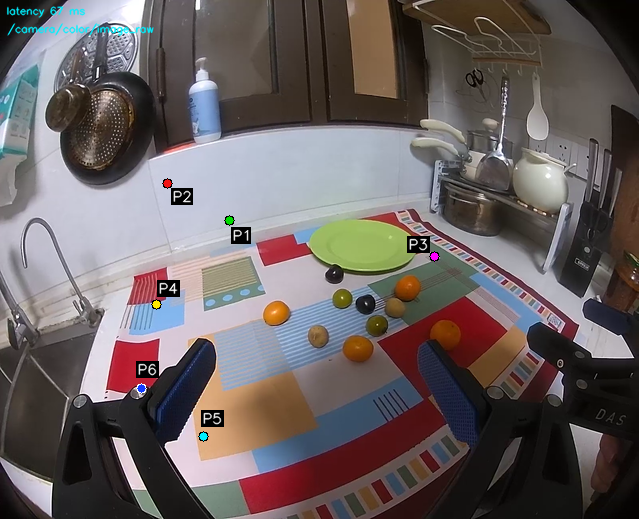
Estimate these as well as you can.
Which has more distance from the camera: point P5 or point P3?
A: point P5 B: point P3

B

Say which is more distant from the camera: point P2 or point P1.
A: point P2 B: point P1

B

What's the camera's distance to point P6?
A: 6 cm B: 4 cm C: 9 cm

A

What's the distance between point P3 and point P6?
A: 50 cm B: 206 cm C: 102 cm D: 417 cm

A

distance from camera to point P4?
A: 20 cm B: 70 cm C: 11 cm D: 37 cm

D

